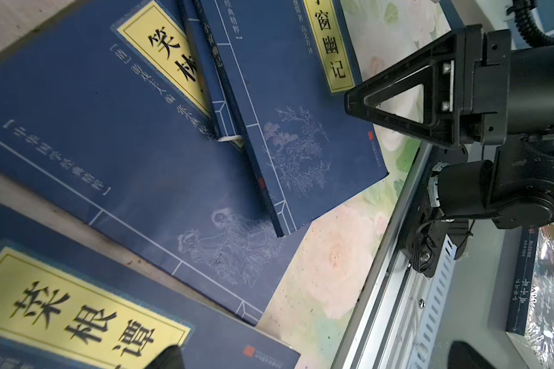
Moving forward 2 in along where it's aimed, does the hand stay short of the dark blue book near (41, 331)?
no
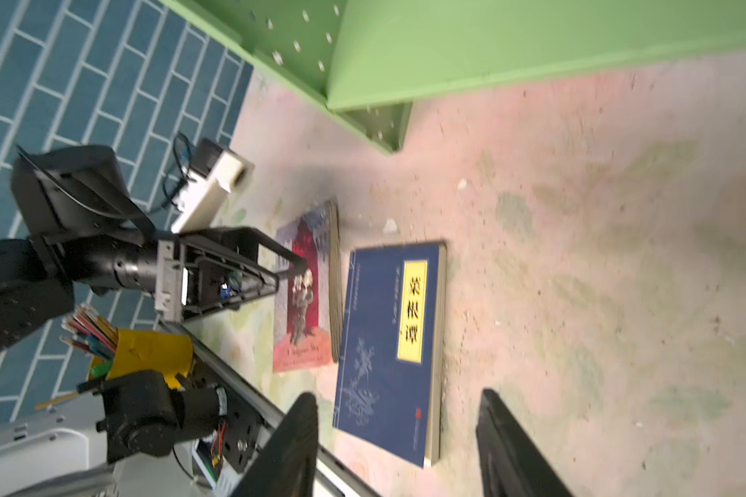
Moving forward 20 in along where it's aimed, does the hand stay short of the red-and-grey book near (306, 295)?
no
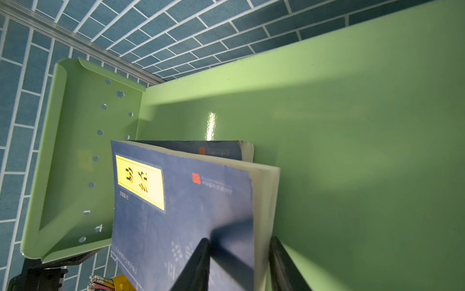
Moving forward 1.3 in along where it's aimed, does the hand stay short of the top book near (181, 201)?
no
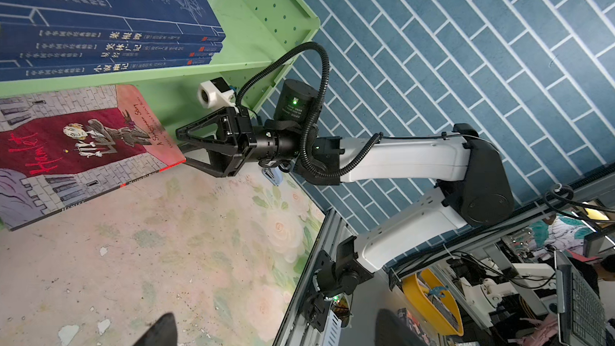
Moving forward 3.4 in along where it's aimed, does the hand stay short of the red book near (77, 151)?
yes
